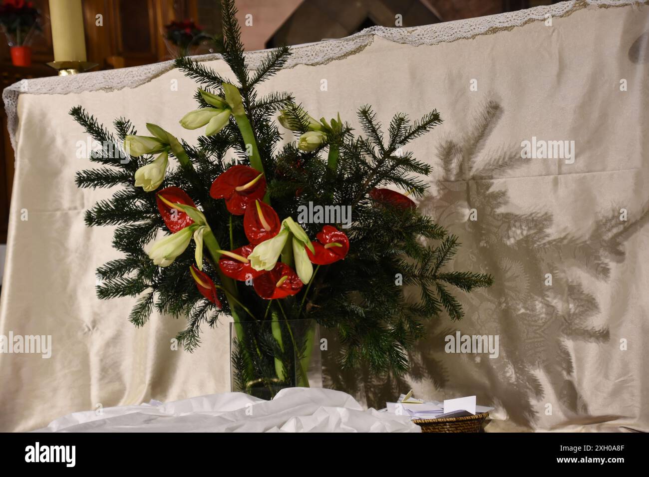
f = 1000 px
### checking depth order, the brass candlestick or the green flower stem at pixel column 224, row 280 nearer the camera?
the green flower stem

### farther from camera: the clear glass cylinder vase at pixel column 274, row 356 or point column 28, row 18?
point column 28, row 18

### farther from camera: the wicker basket than point column 371, row 76?
no

### Estimate how far the brass candlestick at pixel column 71, row 67 lies from the clear glass cylinder vase at pixel column 274, row 356 in the physical scene.
1.24m

### Find the distance between the wicker basket at pixel column 453, row 423 and point column 371, row 76.
0.85m

